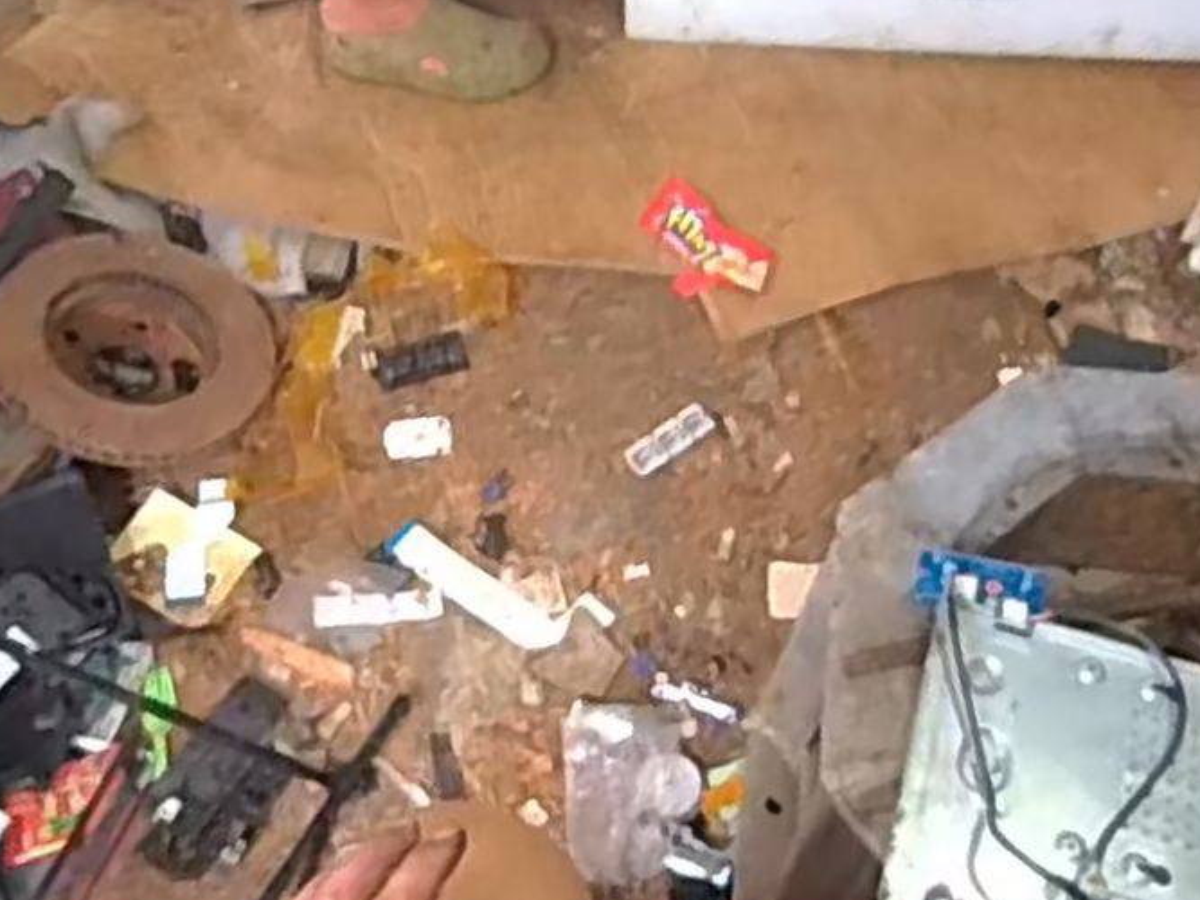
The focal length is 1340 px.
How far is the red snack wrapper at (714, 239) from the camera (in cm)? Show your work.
Endpoints: (649, 201), (761, 293)
True size ≈ 14.4 cm
Size in pixels = √((761 - 649)² + (293 - 201)²) = 145 px
Distance = focal length × true size / size in pixels = 1340 × 14.4 / 145 = 133.1 cm
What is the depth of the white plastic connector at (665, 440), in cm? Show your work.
Endpoints: (628, 470), (712, 413)
True size ≈ 9.4 cm
Size in pixels = √((712 - 628)² + (470 - 413)²) = 102 px
Distance = focal length × true size / size in pixels = 1340 × 9.4 / 102 = 123.5 cm
